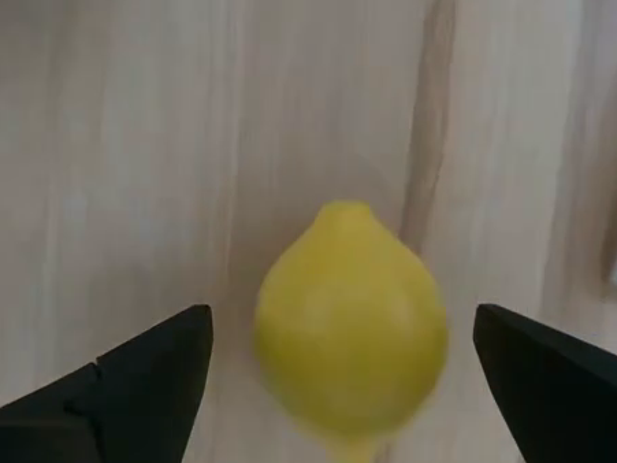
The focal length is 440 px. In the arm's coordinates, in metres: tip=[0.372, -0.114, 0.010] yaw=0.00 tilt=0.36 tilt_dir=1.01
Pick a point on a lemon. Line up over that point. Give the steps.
Lemon: pixel (350, 314)
Spot straight below the gripper: (348, 328)
Offset right in the picture ≈ -0.006 m
Offset up in the picture ≈ 0.009 m
Picture right, in the arm's axes = (cos(yaw), sin(yaw)) = (cos(0.00), sin(0.00)) = (1.000, 0.000)
Picture up, in the arm's axes = (-sin(yaw), cos(yaw)) = (0.000, 1.000)
Move = offset right × picture right + offset up × picture up = -0.006 × (1.000, 0.000) + 0.009 × (0.000, 1.000) = (-0.006, 0.009) m
Goal = tip + move = (0.372, -0.114) + (-0.006, 0.009) = (0.366, -0.105) m
Distance to move = √((-0.006)² + 0.009²) = 0.011 m
Lined up already (within 0.02 m)? 0.011 < 0.02, so yes
